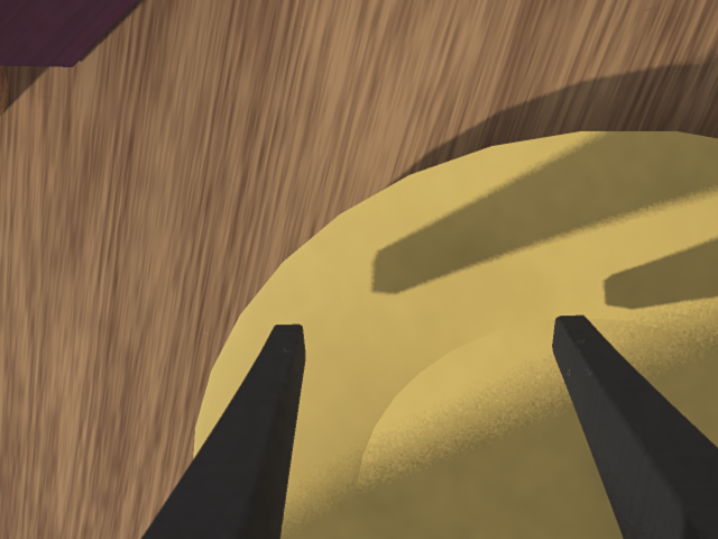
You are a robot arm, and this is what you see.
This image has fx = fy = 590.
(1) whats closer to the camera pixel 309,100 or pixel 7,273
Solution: pixel 309,100
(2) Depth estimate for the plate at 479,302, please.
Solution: 15.3 cm
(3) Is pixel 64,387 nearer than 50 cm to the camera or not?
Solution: yes
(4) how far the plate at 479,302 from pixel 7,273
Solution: 14.4 cm
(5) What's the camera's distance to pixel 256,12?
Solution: 14.9 cm
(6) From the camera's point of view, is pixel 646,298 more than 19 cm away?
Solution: no
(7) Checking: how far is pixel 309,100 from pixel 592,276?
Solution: 8.4 cm
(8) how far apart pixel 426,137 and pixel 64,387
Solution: 14.2 cm
